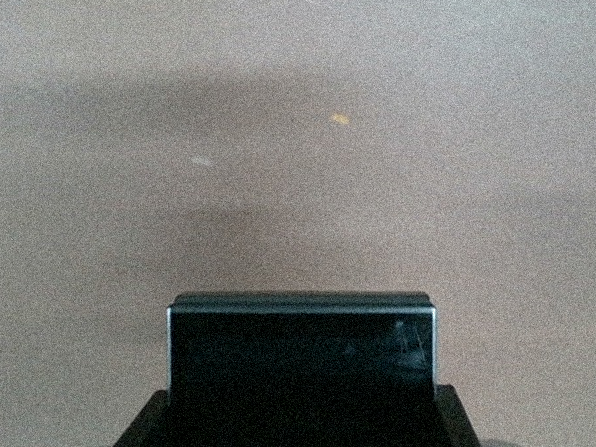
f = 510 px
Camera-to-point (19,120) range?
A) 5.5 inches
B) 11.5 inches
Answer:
B) 11.5 inches
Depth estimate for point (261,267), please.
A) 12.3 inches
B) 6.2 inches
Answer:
A) 12.3 inches
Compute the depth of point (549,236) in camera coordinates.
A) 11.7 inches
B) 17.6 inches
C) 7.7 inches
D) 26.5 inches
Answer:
A) 11.7 inches
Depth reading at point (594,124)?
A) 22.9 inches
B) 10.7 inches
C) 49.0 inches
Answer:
B) 10.7 inches
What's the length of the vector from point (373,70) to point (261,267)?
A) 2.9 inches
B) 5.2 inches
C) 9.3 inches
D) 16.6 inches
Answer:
B) 5.2 inches
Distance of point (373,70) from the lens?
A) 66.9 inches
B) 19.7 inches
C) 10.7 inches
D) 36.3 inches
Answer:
C) 10.7 inches
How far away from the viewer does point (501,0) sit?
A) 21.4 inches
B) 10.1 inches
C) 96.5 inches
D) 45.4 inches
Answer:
B) 10.1 inches
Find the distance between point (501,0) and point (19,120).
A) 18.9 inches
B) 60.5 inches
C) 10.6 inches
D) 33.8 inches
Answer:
C) 10.6 inches
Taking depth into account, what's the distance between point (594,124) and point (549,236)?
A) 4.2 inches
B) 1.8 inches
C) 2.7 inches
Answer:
C) 2.7 inches
